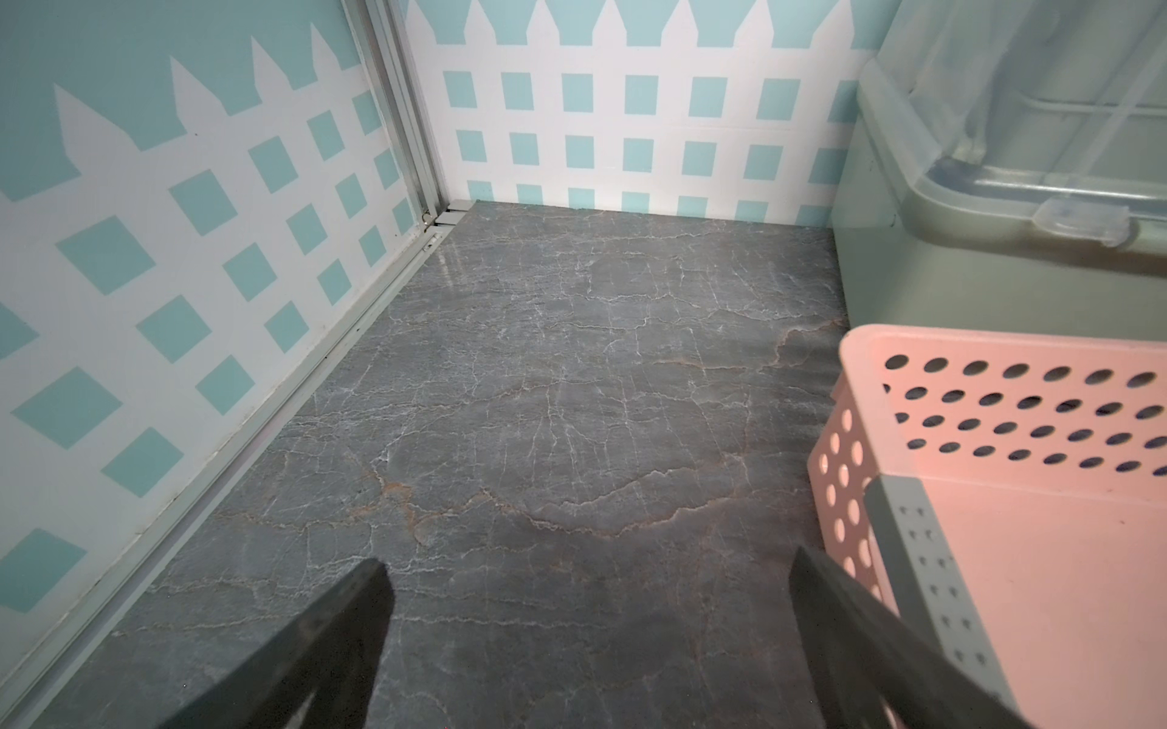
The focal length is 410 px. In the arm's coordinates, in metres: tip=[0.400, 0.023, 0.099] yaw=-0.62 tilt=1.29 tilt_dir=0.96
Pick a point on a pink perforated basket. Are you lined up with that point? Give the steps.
Pink perforated basket: at (1023, 423)
Where the gripper would land, going straight down: (597, 678)
Gap right in the image ≈ 0.186 m
Gap up in the image ≈ 0.074 m
Image right, in the arm's axes = (cos(yaw), sin(yaw)) = (cos(-0.62), sin(-0.62)) = (0.814, -0.581)
Image up, in the arm's axes = (-sin(yaw), cos(yaw)) = (0.581, 0.814)
Move = gap right × image right + gap up × image up = 0.186 × (0.814, -0.581) + 0.074 × (0.581, 0.814) = (0.194, -0.048) m
Target = tip + move = (0.400, 0.023) + (0.194, -0.048) = (0.594, -0.025) m
Distance to move = √(0.194² + (-0.048)²) = 0.200 m
Lined up (within 0.02 m)? 0.200 ≥ 0.02, so no
